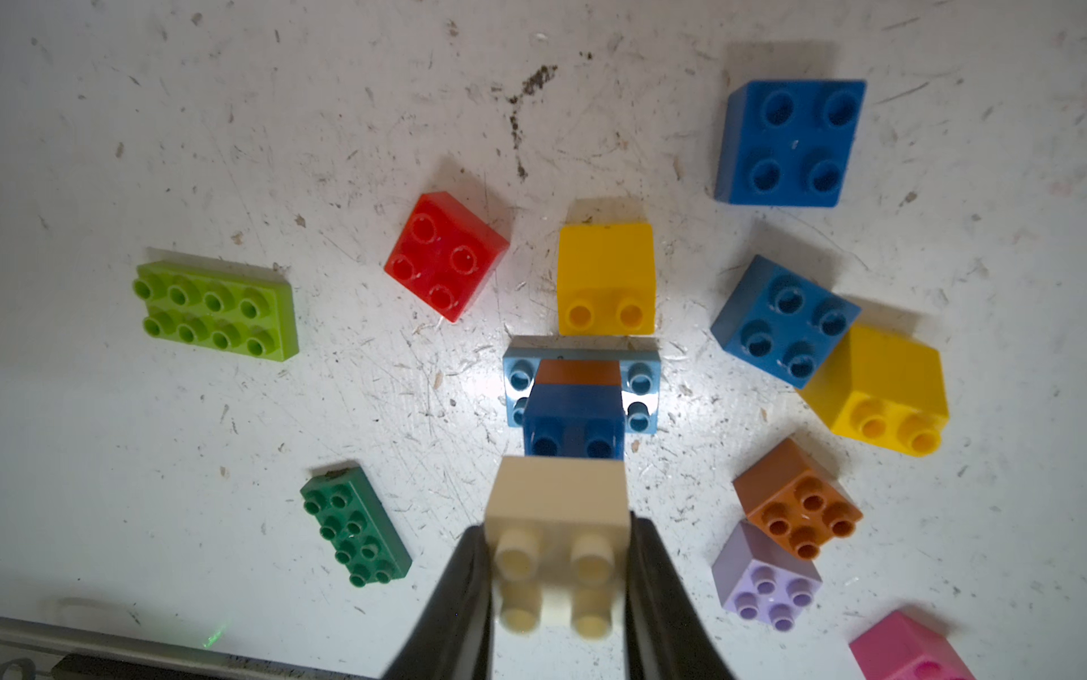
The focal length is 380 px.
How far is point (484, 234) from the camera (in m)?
0.141
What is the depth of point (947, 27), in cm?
11.9
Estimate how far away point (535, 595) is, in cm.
7.9
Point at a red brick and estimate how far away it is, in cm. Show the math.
Pixel: (445, 255)
Endpoints: (406, 224), (483, 284)
Apparent span = √((483 − 406)² + (284 − 224)²) = 98 px
Real span ≈ 3.2 cm
Depth = focal length × real span / apparent span = 380 × 3.2 / 98 = 12.4 cm
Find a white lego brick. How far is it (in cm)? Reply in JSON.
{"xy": [559, 506], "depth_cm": 7.8}
